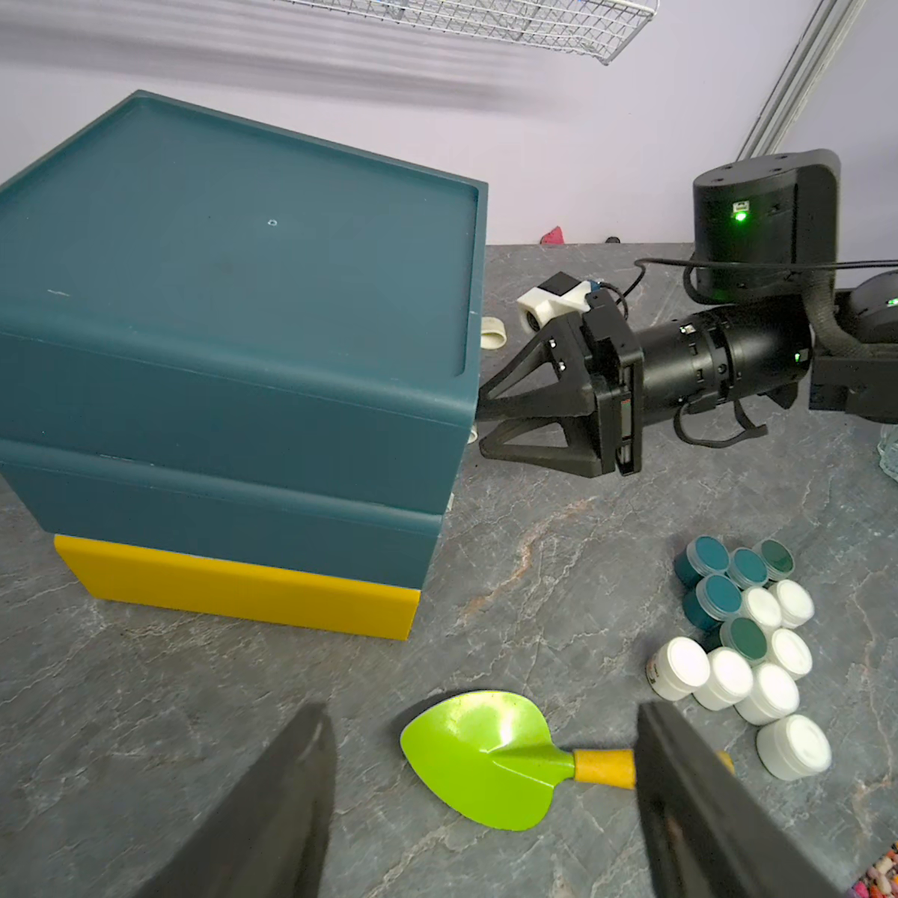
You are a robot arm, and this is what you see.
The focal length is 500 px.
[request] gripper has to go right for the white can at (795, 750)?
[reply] yes
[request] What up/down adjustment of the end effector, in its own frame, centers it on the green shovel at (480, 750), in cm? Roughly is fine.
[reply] down: 22 cm
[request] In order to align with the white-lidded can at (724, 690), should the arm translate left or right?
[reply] right
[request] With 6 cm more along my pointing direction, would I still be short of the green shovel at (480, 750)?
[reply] yes
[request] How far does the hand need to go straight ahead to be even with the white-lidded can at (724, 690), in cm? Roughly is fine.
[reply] 18 cm
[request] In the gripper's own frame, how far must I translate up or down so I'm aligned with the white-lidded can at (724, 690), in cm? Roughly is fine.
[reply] down: 22 cm
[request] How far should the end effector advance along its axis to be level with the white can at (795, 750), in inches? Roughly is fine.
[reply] 6 in
